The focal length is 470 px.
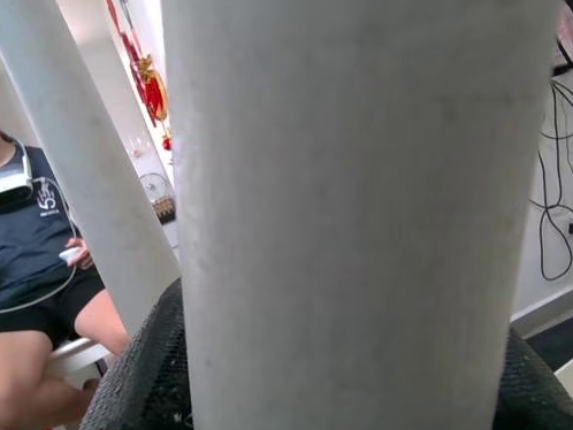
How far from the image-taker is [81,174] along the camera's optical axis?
22.8 centimetres

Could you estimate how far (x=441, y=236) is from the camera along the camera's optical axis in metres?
0.059

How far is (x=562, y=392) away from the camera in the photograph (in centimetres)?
6.7

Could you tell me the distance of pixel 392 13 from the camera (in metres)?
0.050

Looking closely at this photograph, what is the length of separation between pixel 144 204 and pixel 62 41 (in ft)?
0.298

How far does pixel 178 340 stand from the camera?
2.64 inches

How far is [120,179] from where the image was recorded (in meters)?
0.236

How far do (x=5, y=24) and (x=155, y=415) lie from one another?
0.231 m

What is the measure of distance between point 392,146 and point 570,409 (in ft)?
0.143

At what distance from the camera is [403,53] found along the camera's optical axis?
5.2 cm

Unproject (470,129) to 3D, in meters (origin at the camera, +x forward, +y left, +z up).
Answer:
(0.055, -0.021, 0.010)

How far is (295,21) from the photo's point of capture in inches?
2.01

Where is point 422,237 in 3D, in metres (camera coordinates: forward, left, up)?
(0.058, -0.016, -0.003)

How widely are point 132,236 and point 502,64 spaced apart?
20.7cm

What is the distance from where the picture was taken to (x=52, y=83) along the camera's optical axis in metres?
0.226

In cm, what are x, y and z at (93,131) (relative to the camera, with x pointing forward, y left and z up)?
(23.3, 9.6, 4.2)

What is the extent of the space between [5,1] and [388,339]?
247 mm
